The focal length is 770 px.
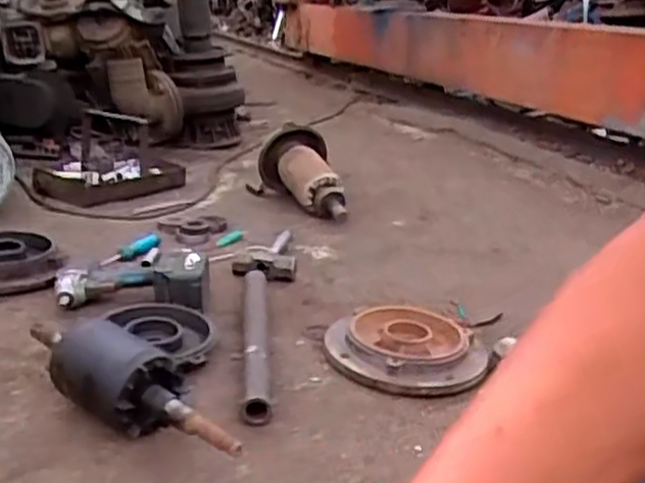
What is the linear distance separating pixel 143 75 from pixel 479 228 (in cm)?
113.8

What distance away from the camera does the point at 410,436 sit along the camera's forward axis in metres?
0.972

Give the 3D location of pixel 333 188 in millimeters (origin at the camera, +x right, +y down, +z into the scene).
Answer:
(24, -119, 1716)

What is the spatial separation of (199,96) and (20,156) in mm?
525

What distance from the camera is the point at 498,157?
2197mm

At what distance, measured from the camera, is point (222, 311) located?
126.3 centimetres

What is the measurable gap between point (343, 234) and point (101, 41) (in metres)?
1.085

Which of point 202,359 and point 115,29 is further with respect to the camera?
point 115,29

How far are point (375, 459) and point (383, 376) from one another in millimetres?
165

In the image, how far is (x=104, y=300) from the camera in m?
1.274

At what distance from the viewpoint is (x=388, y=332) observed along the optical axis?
116.9cm

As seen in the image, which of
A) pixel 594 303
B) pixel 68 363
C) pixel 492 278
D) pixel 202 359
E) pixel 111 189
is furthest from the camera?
pixel 111 189

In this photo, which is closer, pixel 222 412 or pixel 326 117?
pixel 222 412

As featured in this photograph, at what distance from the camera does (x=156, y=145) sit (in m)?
2.269

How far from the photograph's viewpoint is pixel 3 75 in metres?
2.238

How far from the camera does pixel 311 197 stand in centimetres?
171.0

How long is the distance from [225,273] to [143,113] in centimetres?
102.5

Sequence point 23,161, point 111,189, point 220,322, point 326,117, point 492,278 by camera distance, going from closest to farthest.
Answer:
point 220,322 → point 492,278 → point 111,189 → point 23,161 → point 326,117

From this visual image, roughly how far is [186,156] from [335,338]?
43.20 inches

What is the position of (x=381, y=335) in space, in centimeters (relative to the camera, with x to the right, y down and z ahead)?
(8.9, 14.3, 116.6)

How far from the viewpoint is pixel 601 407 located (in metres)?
0.328

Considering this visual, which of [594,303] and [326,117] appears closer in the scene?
[594,303]

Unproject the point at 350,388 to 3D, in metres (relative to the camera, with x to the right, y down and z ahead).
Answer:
(0.039, 0.204, 1.067)
